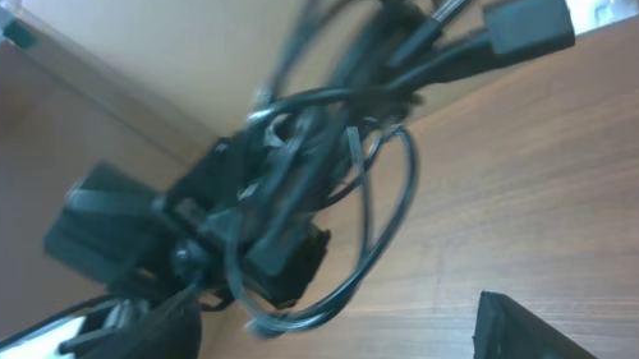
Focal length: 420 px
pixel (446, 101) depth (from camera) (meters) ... 0.72
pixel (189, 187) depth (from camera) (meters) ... 0.25
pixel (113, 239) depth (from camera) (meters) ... 0.29
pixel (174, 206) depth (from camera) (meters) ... 0.24
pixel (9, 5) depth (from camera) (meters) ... 0.95
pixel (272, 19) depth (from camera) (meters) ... 0.72
